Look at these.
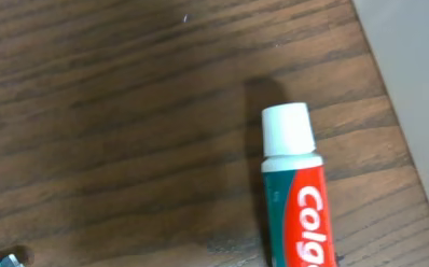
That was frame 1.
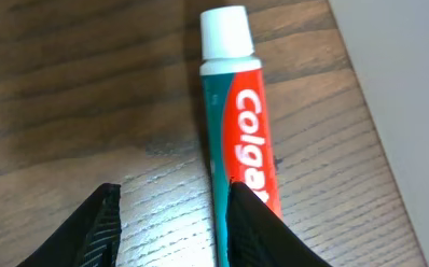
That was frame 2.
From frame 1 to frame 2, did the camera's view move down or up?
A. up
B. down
B
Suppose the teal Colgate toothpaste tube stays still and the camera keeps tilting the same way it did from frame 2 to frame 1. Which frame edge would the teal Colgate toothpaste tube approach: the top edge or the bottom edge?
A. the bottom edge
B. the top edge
A
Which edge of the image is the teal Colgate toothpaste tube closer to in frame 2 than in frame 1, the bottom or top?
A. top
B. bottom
A
